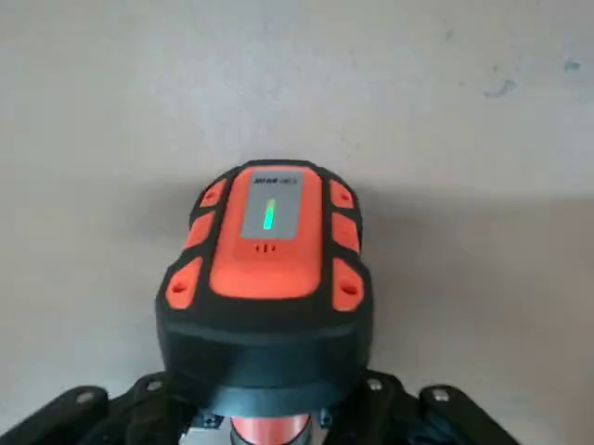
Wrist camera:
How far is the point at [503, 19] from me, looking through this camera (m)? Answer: Around 0.168 m.
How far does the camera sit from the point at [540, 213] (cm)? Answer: 18.7 cm or so.
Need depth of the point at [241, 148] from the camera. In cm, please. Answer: Roughly 17.9 cm from the viewpoint.
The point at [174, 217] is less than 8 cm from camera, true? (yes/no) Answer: No.
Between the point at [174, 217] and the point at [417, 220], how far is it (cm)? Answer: Approximately 12.6 cm.
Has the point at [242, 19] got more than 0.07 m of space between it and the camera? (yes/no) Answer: Yes.
